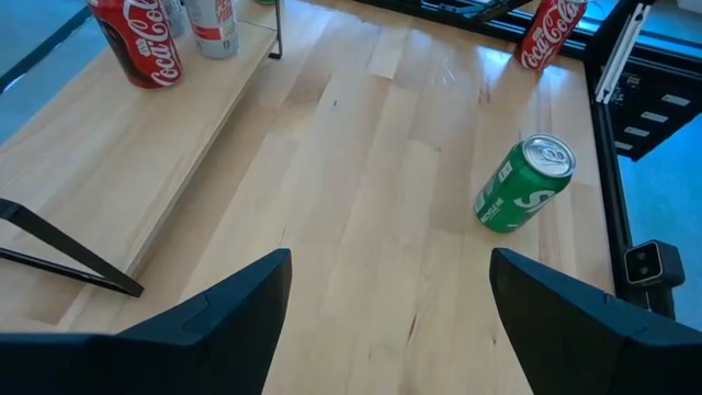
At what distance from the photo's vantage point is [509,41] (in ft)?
2.165

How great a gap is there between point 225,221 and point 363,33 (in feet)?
1.373

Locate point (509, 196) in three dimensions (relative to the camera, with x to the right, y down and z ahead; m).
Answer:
(0.166, -0.005, 0.380)

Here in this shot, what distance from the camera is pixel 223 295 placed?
7.3cm

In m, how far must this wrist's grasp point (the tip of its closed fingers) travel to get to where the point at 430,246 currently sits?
0.324

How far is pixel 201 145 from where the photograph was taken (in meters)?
0.408

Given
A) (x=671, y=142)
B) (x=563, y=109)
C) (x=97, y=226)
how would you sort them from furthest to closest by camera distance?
(x=671, y=142) → (x=563, y=109) → (x=97, y=226)

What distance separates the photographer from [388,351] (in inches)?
14.05

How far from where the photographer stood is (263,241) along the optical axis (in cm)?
40.3

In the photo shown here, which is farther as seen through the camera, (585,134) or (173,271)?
(585,134)

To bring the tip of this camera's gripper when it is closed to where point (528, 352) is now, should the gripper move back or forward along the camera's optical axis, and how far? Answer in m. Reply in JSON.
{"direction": "back", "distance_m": 0.024}

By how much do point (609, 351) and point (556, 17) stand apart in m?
0.629

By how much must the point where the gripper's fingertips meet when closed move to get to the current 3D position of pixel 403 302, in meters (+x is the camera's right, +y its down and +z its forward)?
(0.043, 0.090, 0.274)

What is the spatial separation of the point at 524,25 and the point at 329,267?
1.957ft

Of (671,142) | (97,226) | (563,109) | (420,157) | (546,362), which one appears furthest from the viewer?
(671,142)

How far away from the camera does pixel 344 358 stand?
0.350m

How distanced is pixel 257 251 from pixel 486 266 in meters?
0.266

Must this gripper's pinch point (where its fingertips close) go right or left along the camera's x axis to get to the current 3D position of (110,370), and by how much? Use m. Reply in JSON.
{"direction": "left", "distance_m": 0.037}

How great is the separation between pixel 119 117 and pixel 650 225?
79.12 inches

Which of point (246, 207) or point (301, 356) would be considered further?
point (246, 207)

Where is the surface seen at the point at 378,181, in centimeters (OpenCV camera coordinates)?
(3.2, -2.6, 46.3)

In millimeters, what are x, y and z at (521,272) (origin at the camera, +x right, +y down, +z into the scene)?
(41, 18, 87)

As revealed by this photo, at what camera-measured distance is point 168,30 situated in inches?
15.92

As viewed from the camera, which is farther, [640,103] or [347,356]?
[640,103]

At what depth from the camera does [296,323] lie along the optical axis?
362 millimetres

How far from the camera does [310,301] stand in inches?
14.74

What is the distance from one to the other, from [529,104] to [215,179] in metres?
0.495
